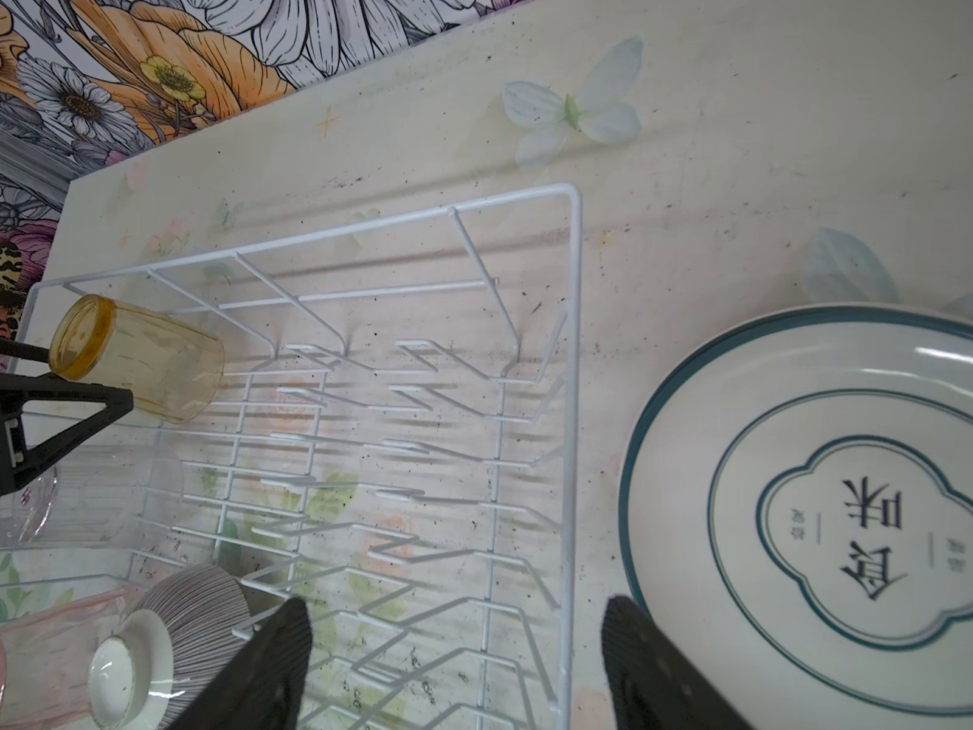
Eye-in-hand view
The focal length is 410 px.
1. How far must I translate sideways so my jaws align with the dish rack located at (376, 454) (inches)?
2.2 inches left
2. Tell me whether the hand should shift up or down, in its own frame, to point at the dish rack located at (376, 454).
down
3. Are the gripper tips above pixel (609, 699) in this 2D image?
yes
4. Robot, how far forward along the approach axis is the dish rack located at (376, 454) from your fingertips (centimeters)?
about 19.4 centimeters
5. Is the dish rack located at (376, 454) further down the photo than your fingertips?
no
